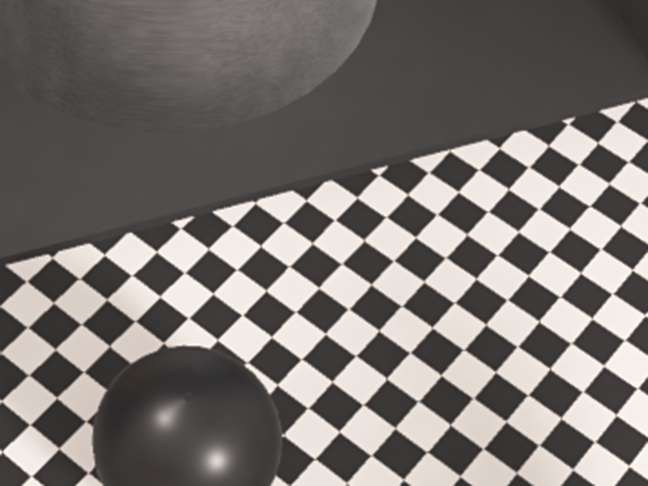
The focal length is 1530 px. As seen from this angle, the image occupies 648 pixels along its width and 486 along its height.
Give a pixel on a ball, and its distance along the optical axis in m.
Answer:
(186, 441), 0.501 m

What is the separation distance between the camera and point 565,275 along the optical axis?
2.055 feet

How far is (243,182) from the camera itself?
2.063 feet

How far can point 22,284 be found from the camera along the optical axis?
60.0cm

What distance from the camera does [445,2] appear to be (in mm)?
692

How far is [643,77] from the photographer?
67.8cm

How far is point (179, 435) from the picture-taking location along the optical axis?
501mm

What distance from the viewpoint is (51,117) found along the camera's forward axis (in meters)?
0.64

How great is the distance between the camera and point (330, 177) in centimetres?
63.9
